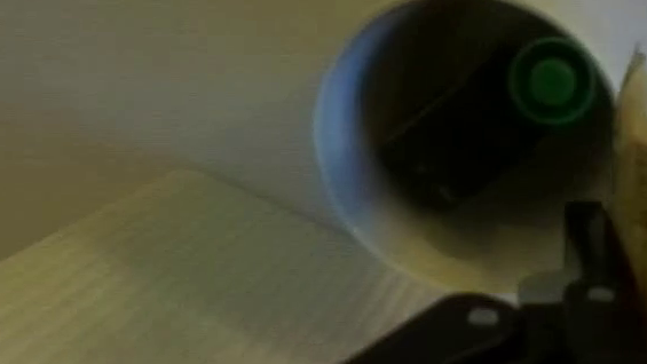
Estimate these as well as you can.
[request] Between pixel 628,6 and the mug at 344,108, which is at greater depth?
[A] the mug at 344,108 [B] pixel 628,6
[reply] B
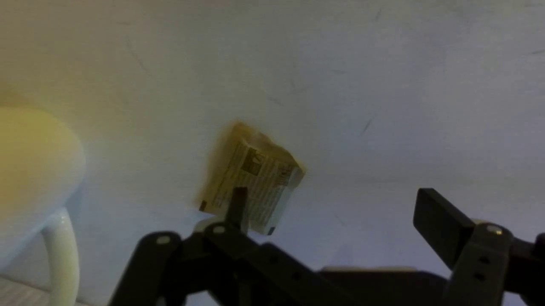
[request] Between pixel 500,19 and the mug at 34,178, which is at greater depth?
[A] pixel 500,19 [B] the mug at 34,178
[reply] A
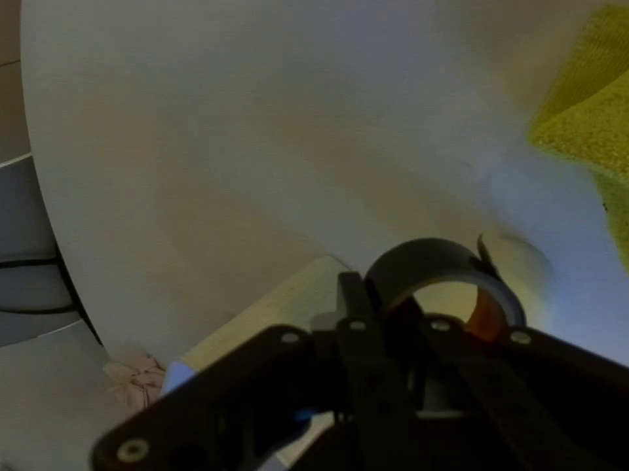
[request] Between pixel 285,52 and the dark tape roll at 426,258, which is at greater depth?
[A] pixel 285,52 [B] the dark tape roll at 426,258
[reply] A
